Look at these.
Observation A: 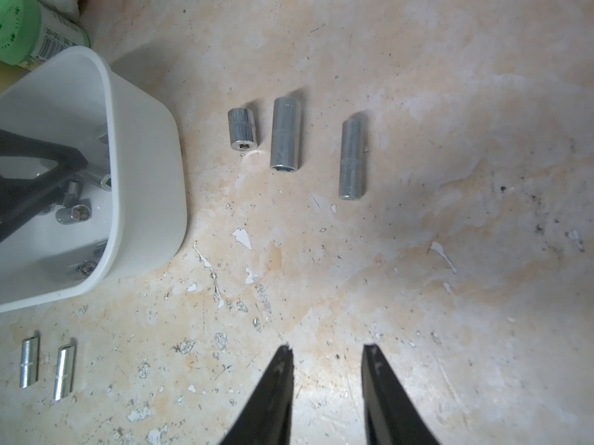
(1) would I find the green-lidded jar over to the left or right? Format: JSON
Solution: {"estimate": "left"}
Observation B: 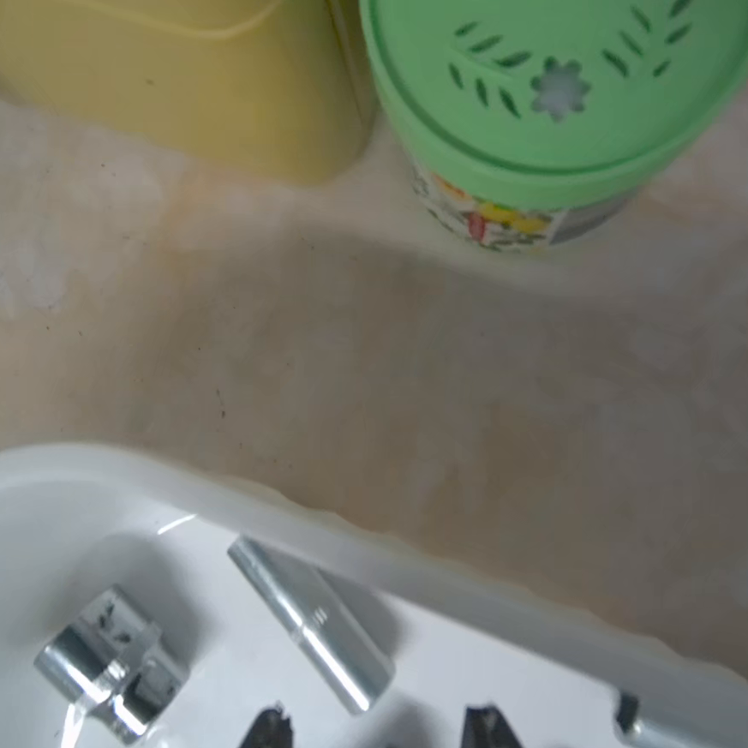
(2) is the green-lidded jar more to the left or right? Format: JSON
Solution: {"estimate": "right"}
